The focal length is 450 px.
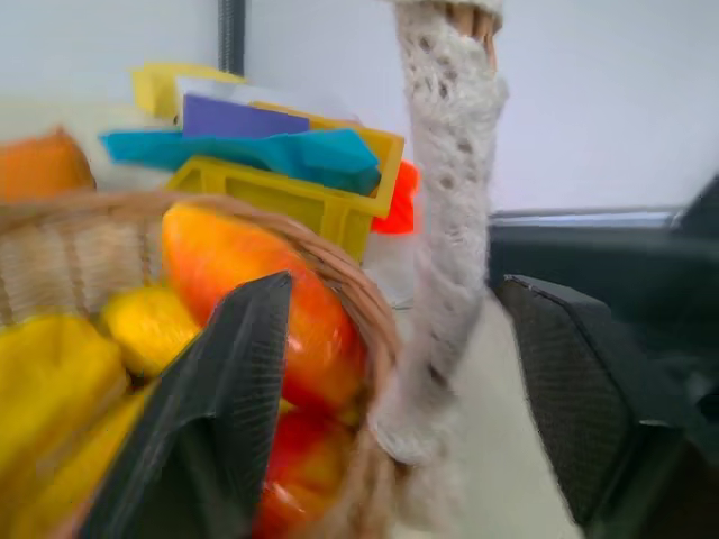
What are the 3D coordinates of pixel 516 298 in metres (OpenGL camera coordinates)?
(0.034, -0.006, -0.093)

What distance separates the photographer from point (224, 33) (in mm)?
719

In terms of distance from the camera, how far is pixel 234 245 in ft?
0.614

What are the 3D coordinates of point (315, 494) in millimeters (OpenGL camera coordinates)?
(-13, -76, -148)

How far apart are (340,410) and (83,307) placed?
0.506 feet

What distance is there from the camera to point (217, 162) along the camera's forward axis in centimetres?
31.2

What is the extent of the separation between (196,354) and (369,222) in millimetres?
282

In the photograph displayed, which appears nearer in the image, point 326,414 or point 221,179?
point 326,414

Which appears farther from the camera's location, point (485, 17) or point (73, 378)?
point (73, 378)

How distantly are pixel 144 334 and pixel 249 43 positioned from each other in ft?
2.193

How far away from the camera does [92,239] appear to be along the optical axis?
228 millimetres

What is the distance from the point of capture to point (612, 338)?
6.8cm

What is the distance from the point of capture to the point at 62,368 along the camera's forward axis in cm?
19.4

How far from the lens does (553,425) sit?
0.078 metres

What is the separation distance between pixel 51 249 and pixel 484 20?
9.00 inches

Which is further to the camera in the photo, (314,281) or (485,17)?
(314,281)

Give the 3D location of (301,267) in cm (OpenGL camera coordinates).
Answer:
(-2.2, 0.1, -18.4)

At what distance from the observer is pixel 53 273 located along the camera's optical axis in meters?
0.225

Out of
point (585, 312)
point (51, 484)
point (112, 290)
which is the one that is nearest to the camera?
point (585, 312)

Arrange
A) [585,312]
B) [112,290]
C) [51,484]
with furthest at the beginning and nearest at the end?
1. [112,290]
2. [51,484]
3. [585,312]

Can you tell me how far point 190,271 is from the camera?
0.192 m

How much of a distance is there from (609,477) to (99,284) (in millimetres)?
245

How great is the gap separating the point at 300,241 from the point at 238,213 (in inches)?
1.37
